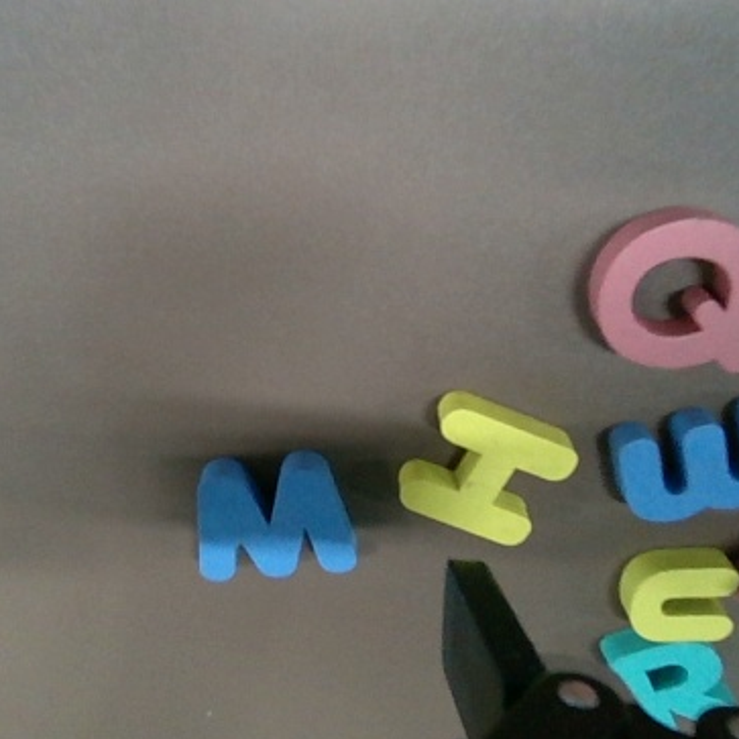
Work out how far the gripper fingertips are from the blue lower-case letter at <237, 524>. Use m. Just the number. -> 0.024
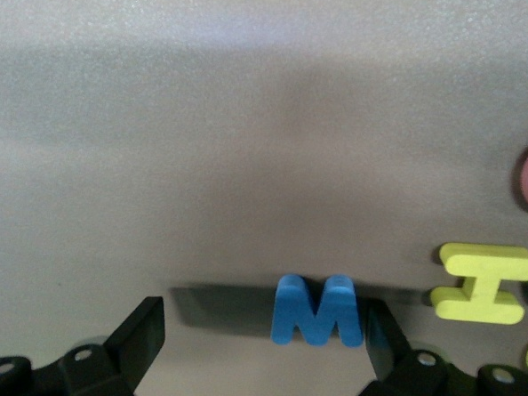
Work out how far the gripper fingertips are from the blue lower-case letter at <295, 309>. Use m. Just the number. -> 0.034
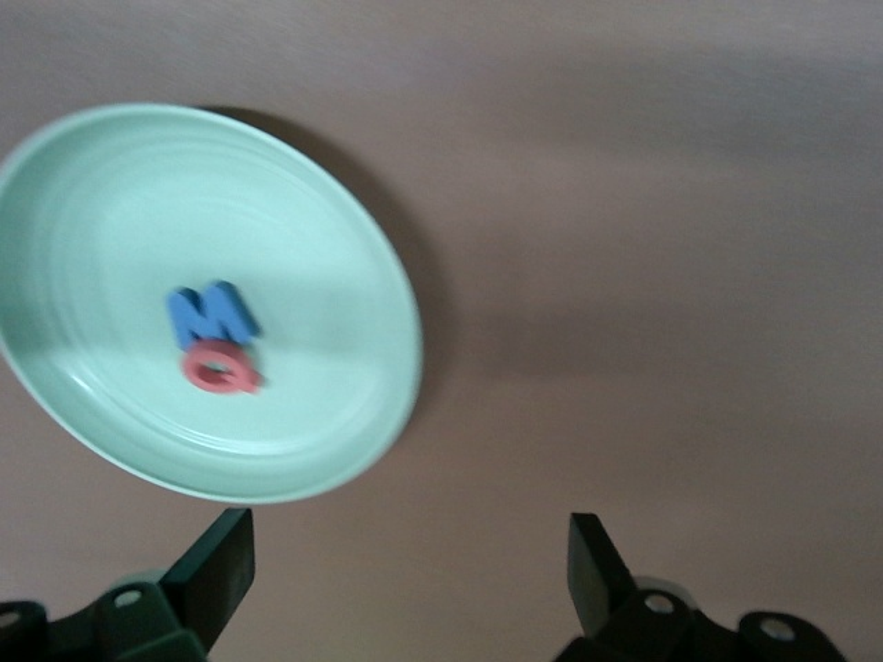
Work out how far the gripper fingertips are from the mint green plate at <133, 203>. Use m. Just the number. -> 0.193
